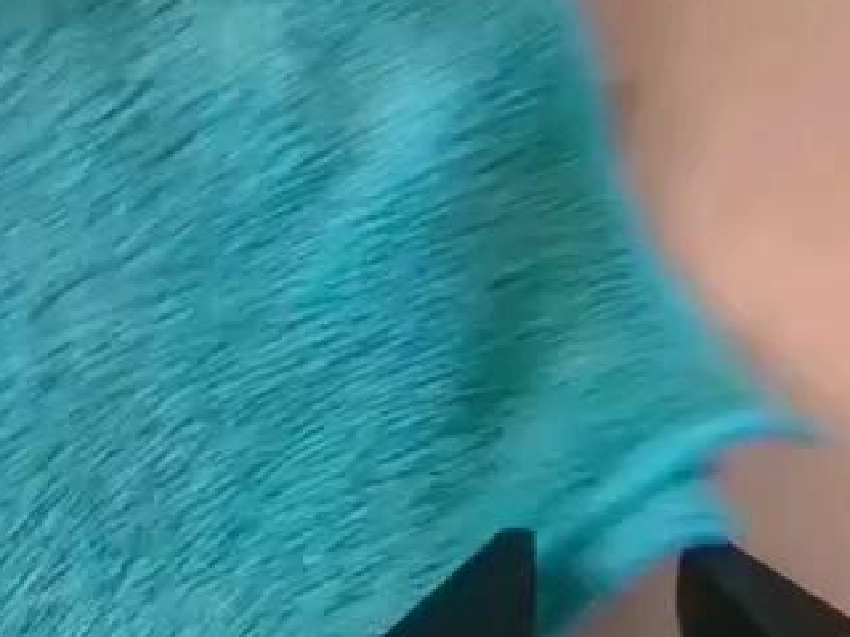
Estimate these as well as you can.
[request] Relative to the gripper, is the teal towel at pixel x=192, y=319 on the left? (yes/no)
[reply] yes
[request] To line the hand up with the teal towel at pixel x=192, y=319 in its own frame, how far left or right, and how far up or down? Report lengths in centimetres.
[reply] 6.4 left; 2.6 up
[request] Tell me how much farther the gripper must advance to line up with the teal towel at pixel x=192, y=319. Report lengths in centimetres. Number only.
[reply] 3.1
